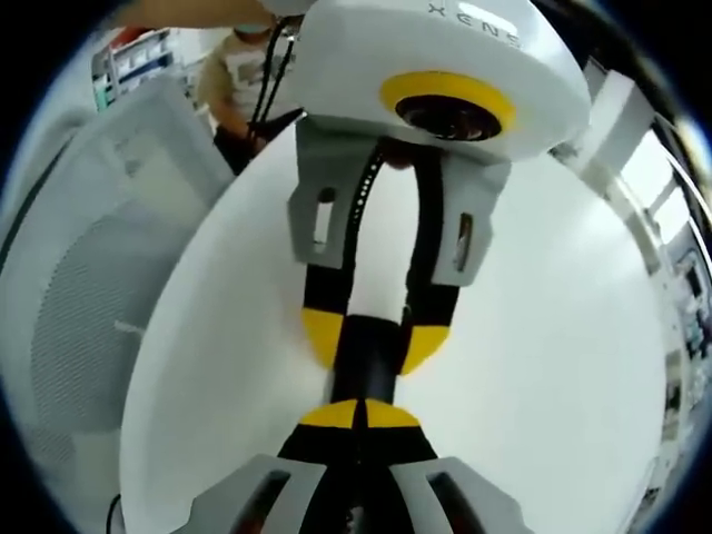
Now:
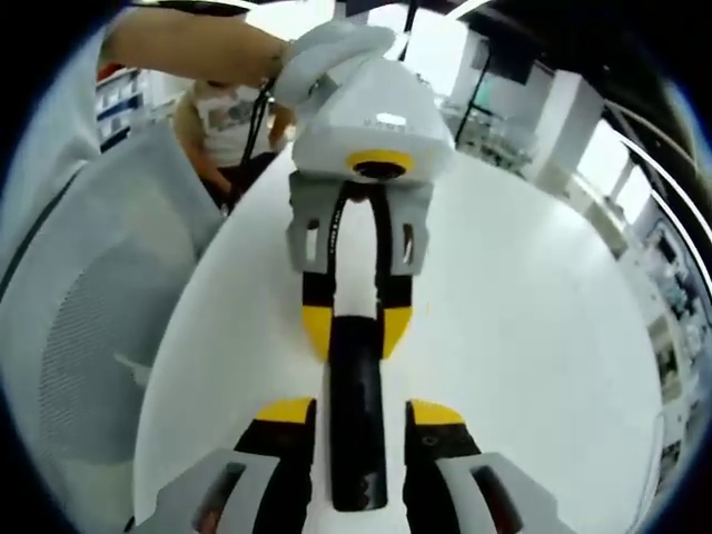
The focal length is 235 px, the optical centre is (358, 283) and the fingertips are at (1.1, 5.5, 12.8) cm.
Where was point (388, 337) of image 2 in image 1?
[412, 354]
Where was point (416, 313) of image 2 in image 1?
[451, 335]
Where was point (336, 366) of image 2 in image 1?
[341, 375]
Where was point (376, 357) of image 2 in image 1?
[393, 371]
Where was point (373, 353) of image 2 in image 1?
[390, 366]
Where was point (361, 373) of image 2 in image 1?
[370, 381]
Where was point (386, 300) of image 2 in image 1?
[417, 314]
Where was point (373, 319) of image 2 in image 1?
[396, 324]
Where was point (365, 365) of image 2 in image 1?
[377, 375]
